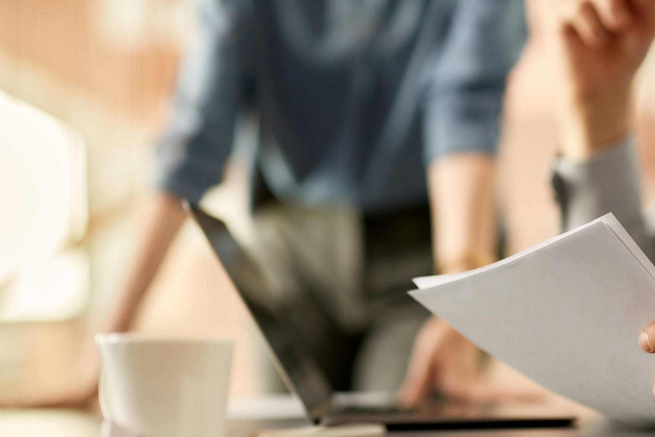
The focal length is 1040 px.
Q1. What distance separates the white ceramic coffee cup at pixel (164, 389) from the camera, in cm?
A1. Approx. 57.9 cm

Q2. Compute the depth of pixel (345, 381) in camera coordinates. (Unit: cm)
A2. Approx. 147.4 cm

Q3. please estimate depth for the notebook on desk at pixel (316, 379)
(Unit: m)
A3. Approx. 0.880 m

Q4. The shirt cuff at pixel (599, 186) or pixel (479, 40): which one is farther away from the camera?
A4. Pixel (479, 40)

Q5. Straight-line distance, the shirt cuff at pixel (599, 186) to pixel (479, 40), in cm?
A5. Approx. 48.2 cm

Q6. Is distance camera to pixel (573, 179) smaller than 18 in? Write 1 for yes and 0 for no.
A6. 0

